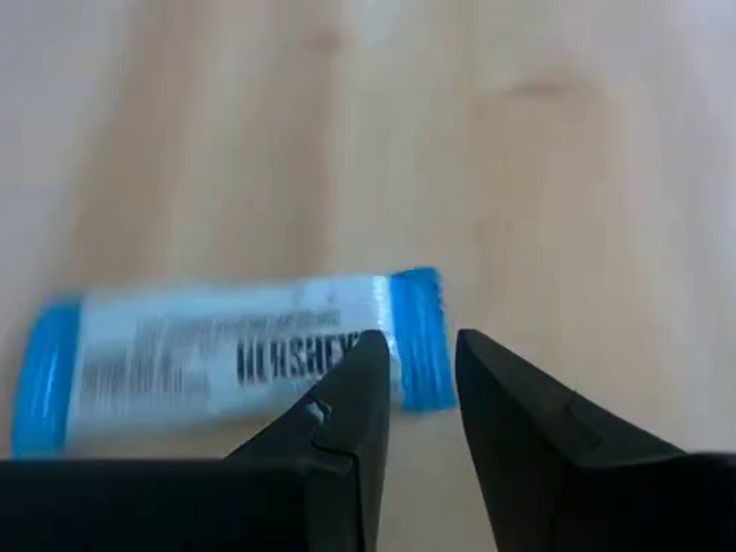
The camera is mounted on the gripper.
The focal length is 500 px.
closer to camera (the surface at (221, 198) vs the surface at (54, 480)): the surface at (54, 480)
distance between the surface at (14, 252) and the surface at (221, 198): 5.4 centimeters
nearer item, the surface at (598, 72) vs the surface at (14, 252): the surface at (14, 252)
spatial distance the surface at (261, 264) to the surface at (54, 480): 9.9 centimeters
